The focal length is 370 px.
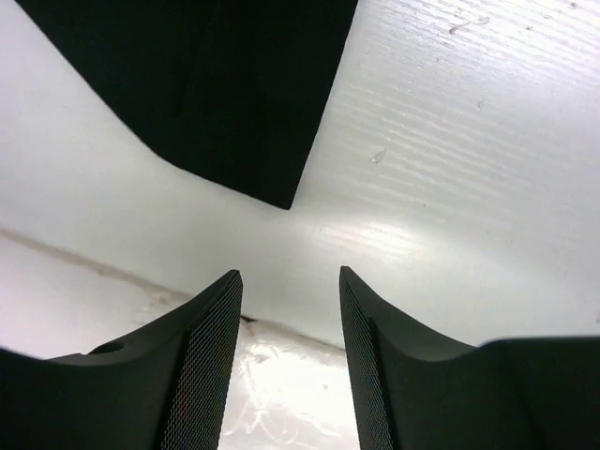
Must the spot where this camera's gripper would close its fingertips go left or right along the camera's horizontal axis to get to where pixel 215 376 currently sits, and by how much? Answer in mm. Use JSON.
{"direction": "left", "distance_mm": 20}

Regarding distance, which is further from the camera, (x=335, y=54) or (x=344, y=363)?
(x=344, y=363)

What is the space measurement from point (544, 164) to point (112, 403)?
19.1 cm

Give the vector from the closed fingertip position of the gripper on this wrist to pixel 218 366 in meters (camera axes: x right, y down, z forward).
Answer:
(-0.020, 0.022, -0.040)

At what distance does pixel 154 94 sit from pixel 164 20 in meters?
0.033

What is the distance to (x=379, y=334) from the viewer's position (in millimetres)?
82

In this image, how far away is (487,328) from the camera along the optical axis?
0.209m

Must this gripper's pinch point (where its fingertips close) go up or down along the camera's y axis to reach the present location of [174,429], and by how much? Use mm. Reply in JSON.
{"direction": "down", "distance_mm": 22}

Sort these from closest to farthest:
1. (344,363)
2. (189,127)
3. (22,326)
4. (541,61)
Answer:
(541,61)
(189,127)
(344,363)
(22,326)

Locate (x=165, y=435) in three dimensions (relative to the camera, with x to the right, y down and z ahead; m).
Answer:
(-0.026, 0.040, 0.070)

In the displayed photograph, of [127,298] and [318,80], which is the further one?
[127,298]

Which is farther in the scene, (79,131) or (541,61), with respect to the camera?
(79,131)

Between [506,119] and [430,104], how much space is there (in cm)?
3.5

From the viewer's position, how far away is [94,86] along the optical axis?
181 mm

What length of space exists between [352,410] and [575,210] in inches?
6.75

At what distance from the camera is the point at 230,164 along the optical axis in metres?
0.187

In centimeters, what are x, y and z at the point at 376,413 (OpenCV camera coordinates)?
(1.6, 4.0, 7.8)

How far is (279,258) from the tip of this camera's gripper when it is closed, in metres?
0.058

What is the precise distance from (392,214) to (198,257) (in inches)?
4.39

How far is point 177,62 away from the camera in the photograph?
170 mm

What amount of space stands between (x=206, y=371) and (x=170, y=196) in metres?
0.126

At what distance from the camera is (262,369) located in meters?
0.230

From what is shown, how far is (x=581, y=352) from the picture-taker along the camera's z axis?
3.3 cm

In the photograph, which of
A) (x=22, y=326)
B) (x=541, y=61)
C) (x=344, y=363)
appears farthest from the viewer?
(x=22, y=326)

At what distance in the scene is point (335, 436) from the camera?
24.6 centimetres

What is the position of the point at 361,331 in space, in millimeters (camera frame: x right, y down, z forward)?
(16, 27, 97)

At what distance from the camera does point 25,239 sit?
22.1 centimetres
